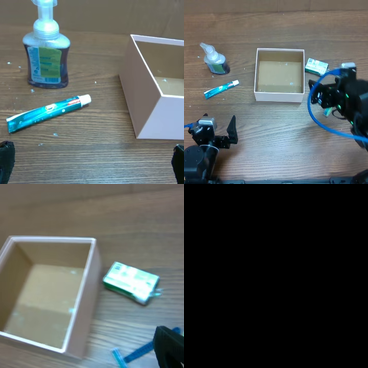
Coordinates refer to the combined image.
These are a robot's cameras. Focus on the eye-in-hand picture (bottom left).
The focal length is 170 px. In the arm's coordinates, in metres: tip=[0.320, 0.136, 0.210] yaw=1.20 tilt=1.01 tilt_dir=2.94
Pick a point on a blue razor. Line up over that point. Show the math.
Blue razor: at (135, 353)
Where the gripper would land: (107, 363)
Offset right in the image ~ 0.047 m
Offset up in the image ~ 0.015 m
Image right, in the arm's axes = (cos(yaw), sin(yaw)) = (cos(1.20), sin(1.20)) = (0.362, 0.932)
Image up, in the arm's axes = (-sin(yaw), cos(yaw)) = (-0.932, 0.362)
Move = offset right * image right + offset up * image up = 0.047 * (0.362, 0.932) + 0.015 * (-0.932, 0.362) = (0.003, 0.049) m
New position = tip + move = (0.320, 0.136) + (0.003, 0.049) = (0.323, 0.185) m
Distance to move = sqrt(0.003**2 + 0.049**2) = 0.049 m
Lined up before the move (within 0.02 m)? 0.049 >= 0.02, so no
